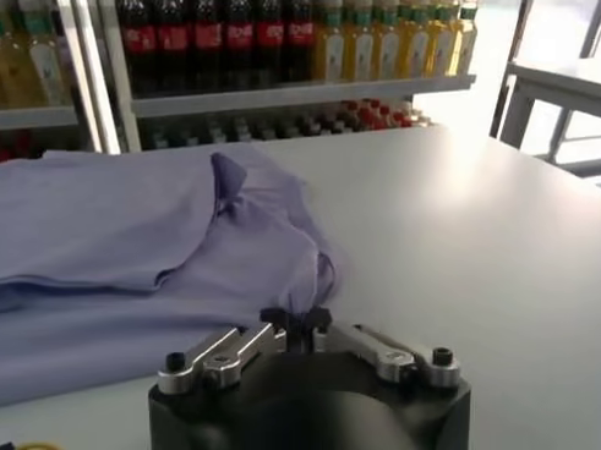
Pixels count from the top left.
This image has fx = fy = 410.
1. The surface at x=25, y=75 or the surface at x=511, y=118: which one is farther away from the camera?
The surface at x=511, y=118 is deeper.
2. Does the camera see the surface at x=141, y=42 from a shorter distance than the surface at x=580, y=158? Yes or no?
yes
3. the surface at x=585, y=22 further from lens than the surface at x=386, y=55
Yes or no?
yes
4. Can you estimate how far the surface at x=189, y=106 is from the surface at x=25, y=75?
The distance is about 0.319 m.
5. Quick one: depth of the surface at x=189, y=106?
Looks like 0.866 m.
